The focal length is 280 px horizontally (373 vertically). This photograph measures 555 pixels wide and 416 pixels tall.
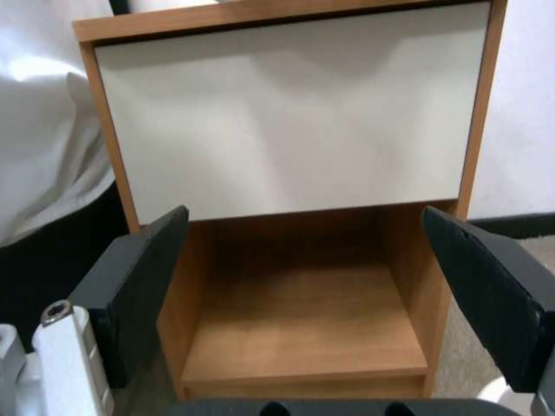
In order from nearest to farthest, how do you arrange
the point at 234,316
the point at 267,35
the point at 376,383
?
the point at 267,35, the point at 376,383, the point at 234,316

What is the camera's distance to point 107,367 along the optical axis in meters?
0.08

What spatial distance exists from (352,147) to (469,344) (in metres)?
0.43

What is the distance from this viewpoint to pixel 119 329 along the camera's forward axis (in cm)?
7.6

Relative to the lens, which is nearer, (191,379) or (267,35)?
(267,35)

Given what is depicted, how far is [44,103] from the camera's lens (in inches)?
11.04

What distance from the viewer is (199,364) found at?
17.38 inches

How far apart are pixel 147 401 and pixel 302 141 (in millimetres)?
436

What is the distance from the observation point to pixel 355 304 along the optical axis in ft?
1.62

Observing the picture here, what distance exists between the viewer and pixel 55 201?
287mm

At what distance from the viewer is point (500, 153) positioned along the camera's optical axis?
61.5 centimetres

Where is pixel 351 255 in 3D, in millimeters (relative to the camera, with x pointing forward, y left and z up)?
(585, -150, -74)

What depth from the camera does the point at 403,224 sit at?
1.545 feet

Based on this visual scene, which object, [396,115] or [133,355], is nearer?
[133,355]

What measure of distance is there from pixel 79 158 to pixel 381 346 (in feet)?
1.47

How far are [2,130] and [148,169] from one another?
0.12 metres

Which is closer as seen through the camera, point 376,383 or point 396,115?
point 396,115

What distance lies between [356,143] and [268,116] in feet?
0.28

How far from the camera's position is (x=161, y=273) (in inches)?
3.95

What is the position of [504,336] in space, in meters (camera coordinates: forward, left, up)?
(0.078, -0.063, -0.027)

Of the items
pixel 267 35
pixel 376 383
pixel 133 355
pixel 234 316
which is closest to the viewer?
pixel 133 355

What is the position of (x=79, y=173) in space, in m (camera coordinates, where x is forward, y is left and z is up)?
(0.316, 0.226, 0.029)

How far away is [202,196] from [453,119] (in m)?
0.25
